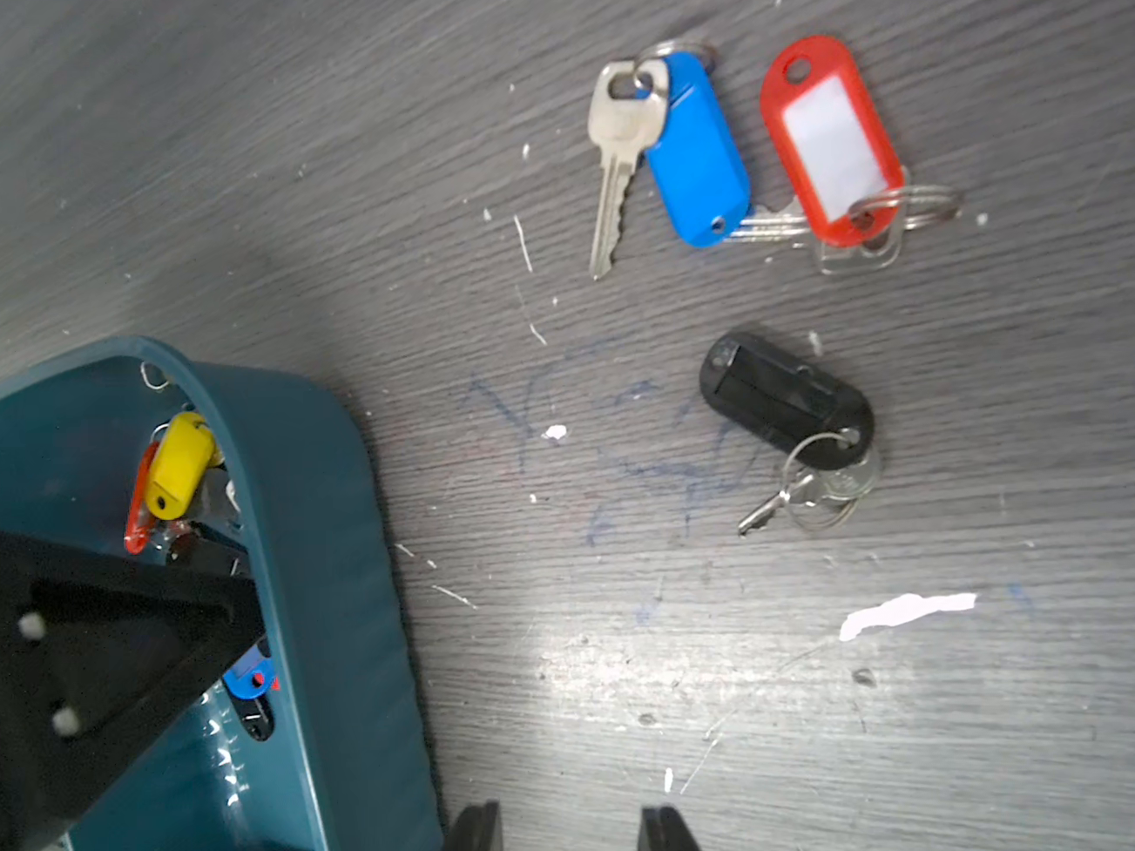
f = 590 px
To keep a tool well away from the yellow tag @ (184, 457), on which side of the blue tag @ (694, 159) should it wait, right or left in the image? right
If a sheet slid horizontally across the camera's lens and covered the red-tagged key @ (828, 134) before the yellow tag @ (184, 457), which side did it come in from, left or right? right
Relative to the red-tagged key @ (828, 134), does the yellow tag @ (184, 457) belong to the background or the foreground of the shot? the background
